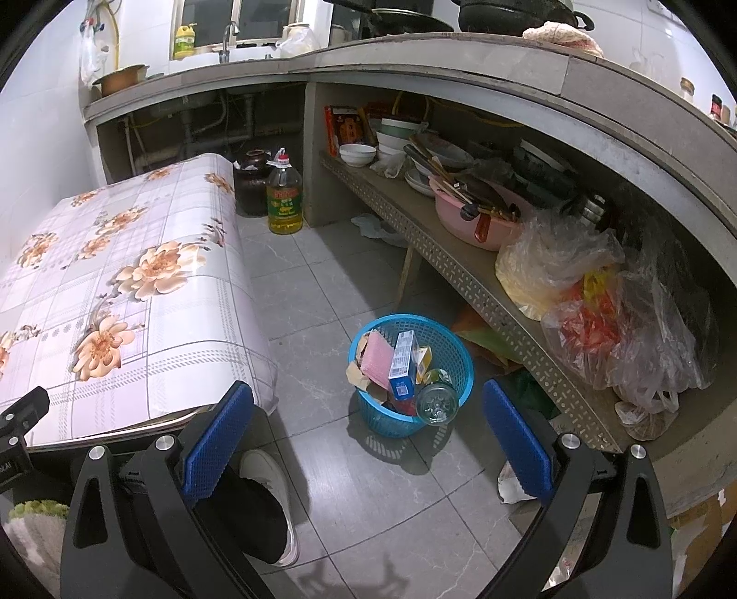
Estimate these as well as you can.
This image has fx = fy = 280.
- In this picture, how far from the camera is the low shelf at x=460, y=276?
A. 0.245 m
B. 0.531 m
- B.
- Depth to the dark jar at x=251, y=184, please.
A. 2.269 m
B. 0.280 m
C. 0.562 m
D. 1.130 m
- D.
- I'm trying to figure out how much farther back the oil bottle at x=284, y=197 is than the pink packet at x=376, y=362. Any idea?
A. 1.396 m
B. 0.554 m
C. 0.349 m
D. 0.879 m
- B.
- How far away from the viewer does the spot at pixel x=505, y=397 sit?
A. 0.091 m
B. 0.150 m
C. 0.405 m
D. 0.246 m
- A.
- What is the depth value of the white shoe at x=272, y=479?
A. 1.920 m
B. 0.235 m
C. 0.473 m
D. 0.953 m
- C.
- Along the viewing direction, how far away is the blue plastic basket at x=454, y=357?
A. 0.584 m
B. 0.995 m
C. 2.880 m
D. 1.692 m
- A.
